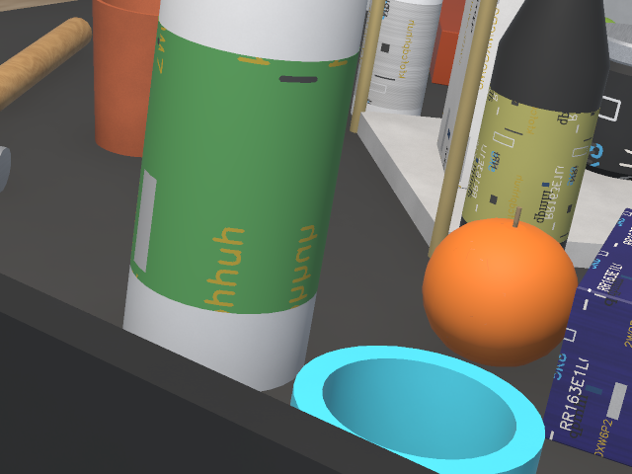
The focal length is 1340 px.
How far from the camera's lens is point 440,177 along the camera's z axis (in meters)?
0.87

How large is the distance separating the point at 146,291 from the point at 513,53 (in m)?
0.23

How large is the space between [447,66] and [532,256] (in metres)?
0.54

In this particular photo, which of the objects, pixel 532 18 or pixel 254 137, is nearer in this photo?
pixel 254 137

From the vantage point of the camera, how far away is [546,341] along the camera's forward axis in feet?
2.10

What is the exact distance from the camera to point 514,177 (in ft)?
2.32

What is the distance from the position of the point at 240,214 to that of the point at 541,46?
208 mm

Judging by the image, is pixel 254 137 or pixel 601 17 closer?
pixel 254 137

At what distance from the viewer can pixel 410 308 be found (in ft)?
2.35

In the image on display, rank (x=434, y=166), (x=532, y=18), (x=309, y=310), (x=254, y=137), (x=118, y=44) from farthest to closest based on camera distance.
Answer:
(x=434, y=166) → (x=118, y=44) → (x=532, y=18) → (x=309, y=310) → (x=254, y=137)

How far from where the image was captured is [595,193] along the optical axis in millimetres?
895

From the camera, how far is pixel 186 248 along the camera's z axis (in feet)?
1.89

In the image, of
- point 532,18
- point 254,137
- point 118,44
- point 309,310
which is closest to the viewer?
point 254,137

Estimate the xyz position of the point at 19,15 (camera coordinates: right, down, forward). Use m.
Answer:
(-0.255, -0.190, 1.148)

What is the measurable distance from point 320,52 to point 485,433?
16.9 cm

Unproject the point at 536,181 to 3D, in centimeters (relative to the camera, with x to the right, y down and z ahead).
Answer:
(11.6, -2.9, 70.5)

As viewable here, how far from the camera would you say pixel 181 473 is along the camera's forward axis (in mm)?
385

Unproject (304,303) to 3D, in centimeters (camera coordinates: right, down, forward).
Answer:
(-0.5, 3.0, 60.5)

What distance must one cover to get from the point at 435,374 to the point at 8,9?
73.3cm

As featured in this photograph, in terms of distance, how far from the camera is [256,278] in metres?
0.58

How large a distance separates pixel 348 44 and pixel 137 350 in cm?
20.7

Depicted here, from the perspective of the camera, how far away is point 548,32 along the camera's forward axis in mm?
682
